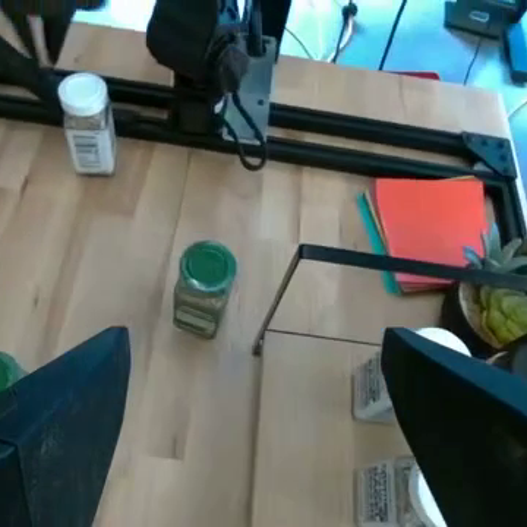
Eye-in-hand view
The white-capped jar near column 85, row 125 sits 0.456 m from the camera.
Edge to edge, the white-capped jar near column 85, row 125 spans 0.046 m.
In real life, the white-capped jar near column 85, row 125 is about 0.107 m long.
